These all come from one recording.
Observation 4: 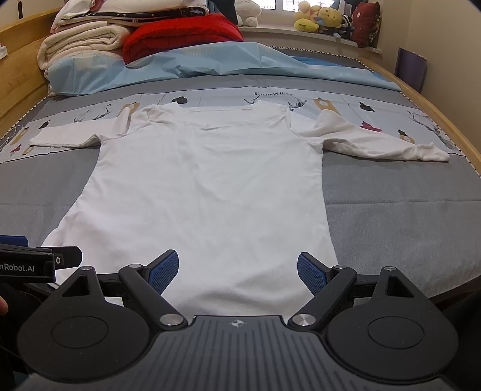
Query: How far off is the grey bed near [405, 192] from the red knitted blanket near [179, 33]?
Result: It's about 39.4 inches.
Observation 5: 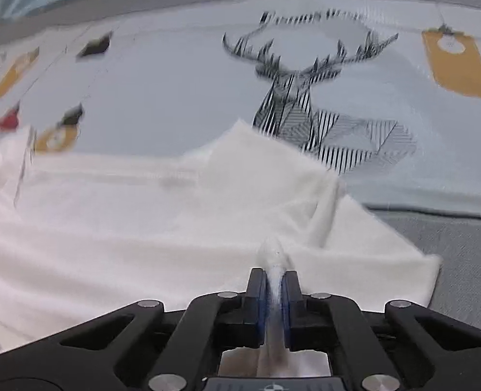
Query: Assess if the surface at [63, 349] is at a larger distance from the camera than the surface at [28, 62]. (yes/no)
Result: No
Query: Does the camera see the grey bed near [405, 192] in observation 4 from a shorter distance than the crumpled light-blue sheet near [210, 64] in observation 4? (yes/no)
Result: Yes
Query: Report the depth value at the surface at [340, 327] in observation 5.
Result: The camera is 3.0 inches from the surface at [340, 327] in observation 5.
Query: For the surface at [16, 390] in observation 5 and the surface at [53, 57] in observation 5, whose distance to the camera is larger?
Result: The surface at [53, 57] in observation 5, it's more distant.
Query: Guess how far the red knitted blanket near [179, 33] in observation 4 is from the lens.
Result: Close to 29.3 inches.
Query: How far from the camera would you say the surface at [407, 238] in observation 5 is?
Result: Its depth is about 7.7 inches.
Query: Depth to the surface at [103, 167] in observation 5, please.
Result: Estimated at 11.3 inches.
